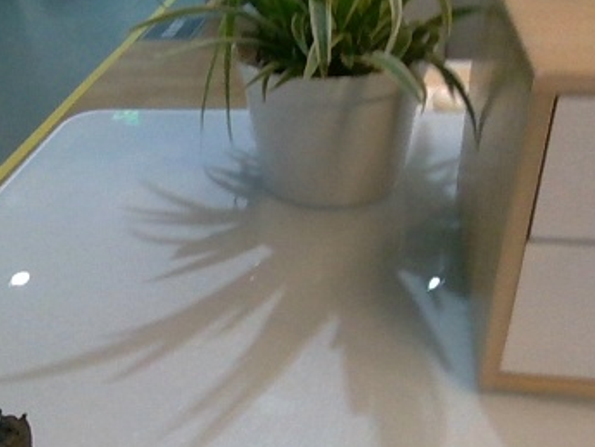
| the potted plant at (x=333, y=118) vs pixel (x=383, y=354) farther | The potted plant at (x=333, y=118). |
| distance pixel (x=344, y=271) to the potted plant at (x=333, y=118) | 12.6 cm. |
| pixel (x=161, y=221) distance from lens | 63.8 cm. |
